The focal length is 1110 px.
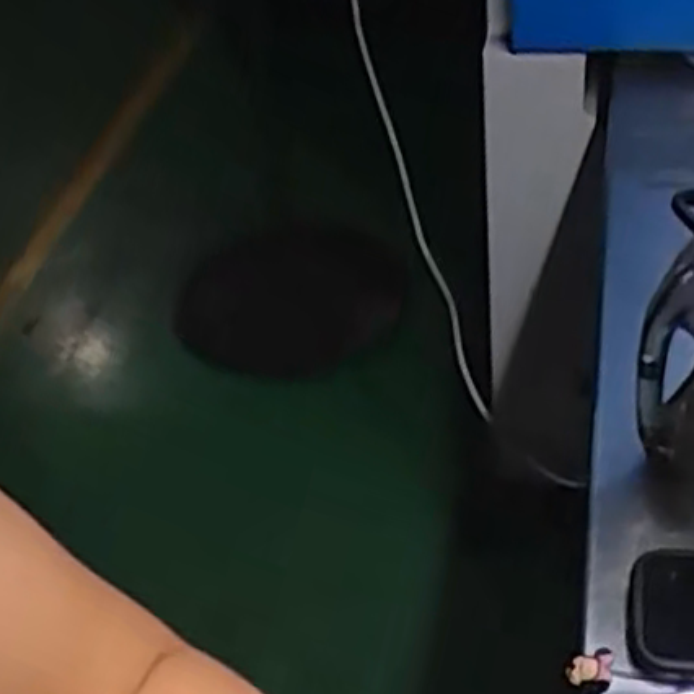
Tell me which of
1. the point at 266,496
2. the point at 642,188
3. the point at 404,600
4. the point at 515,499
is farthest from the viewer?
the point at 266,496

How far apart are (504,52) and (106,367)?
1.298 metres

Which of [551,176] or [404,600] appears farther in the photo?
[404,600]

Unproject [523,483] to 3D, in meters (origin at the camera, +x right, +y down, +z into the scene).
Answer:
(0.278, 0.214, 1.731)

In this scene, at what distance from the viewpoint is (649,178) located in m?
0.970

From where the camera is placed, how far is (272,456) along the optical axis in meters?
2.106

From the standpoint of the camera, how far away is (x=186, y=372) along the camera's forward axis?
2154 millimetres

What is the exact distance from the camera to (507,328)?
138.4cm

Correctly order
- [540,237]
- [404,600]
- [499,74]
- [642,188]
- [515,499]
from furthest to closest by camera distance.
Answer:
[404,600]
[515,499]
[540,237]
[499,74]
[642,188]

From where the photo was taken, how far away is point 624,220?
3.349ft

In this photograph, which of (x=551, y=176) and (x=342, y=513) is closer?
(x=551, y=176)

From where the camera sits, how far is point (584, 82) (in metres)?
1.087

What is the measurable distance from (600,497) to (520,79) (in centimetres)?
60.6

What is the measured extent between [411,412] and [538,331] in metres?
0.596

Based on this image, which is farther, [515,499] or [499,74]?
[515,499]

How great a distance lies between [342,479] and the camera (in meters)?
2.032

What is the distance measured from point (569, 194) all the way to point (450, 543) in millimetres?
814

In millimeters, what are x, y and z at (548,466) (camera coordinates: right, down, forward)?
(255, 152, 1392)

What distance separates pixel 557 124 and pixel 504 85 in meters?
0.071

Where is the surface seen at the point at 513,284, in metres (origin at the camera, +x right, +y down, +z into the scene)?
(0.204, -0.076, 1.352)

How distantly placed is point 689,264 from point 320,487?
1.533 metres

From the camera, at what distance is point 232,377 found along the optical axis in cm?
211.0

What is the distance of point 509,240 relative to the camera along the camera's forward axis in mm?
1327
